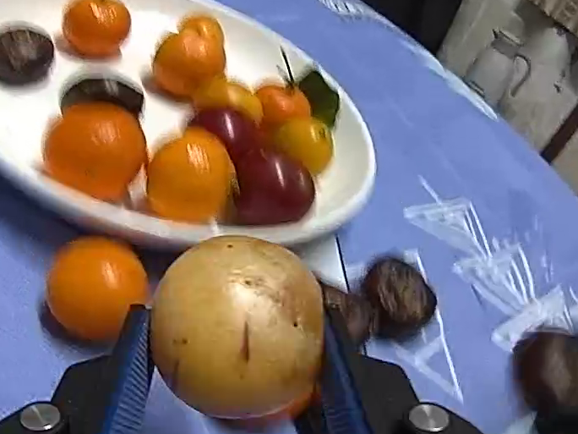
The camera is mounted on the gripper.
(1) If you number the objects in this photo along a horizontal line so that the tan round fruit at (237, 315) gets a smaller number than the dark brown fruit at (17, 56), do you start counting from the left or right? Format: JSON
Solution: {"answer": "right"}
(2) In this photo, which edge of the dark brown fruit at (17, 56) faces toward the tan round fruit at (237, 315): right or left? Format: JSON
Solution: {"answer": "right"}
